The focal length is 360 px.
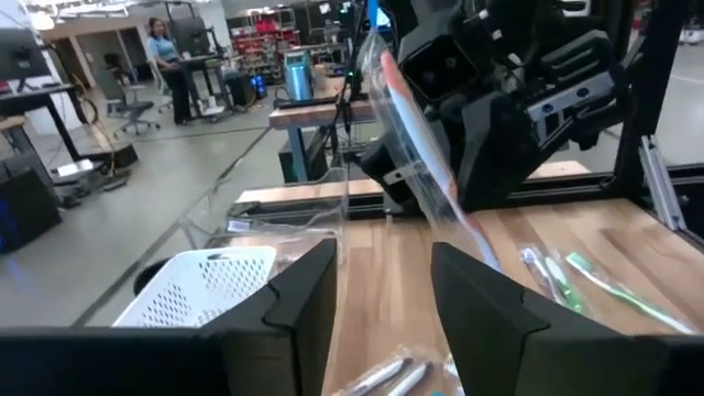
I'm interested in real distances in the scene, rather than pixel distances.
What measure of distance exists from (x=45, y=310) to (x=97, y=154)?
312.9cm

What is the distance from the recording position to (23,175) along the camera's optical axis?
3053 mm

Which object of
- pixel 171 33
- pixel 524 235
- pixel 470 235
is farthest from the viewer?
pixel 171 33

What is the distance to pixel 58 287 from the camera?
2.39 m

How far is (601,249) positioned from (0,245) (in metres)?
4.07

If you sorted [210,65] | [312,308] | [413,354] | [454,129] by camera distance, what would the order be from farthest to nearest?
[210,65]
[413,354]
[454,129]
[312,308]

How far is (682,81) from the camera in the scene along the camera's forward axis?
4664 mm

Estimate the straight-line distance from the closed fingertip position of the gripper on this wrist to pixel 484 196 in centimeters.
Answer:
13.3

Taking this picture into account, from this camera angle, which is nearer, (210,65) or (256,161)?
(256,161)

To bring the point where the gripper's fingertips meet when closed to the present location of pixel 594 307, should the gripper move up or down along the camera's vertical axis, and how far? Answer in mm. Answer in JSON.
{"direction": "down", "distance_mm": 113}

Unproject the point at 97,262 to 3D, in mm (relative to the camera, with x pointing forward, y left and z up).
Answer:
(2635, 1924, -456)

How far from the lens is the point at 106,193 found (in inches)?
158.58

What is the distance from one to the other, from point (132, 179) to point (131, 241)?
71.18 inches

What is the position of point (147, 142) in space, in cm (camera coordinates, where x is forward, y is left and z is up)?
(566.2, 331.1, 94.3)

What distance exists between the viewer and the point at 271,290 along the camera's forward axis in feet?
0.24

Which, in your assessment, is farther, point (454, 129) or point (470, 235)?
point (454, 129)

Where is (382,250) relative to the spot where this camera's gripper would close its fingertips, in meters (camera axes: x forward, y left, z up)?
(0.503, -0.037, -0.065)

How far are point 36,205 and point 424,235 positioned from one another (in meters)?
3.88

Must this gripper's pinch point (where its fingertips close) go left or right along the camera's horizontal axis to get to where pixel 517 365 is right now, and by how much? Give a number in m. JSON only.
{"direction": "right", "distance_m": 0.018}

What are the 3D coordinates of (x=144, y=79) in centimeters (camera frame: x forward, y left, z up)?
(568.5, 338.4, 195.9)

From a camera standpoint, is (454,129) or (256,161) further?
(256,161)

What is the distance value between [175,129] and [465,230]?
264.49 inches

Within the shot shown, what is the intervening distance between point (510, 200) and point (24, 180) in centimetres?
395.5

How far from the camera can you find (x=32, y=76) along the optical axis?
11.691 ft

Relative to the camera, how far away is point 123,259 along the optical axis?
8.646ft

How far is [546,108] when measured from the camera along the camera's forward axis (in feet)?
0.78

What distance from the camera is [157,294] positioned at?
45.6cm
